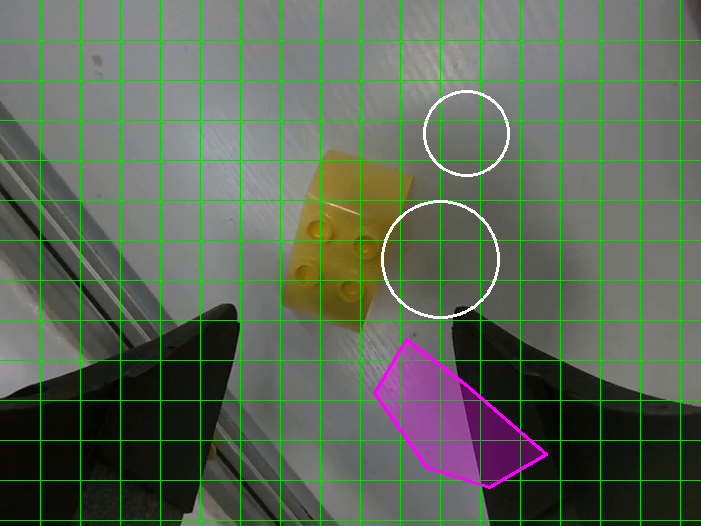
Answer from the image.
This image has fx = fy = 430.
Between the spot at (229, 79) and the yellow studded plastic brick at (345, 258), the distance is 7.7 centimeters.
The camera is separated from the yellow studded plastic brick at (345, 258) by 14.2 centimeters.
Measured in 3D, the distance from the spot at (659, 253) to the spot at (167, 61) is 18.6 centimeters.
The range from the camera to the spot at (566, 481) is 6.6 centimeters.
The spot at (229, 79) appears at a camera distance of 15.2 centimeters.
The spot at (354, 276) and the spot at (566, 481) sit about 8.9 centimeters from each other.
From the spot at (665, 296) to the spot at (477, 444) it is 9.1 centimeters.
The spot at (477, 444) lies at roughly 11.7 centimeters from the camera.
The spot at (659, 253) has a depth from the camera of 14.6 centimeters.
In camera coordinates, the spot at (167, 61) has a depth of 15.4 centimeters.
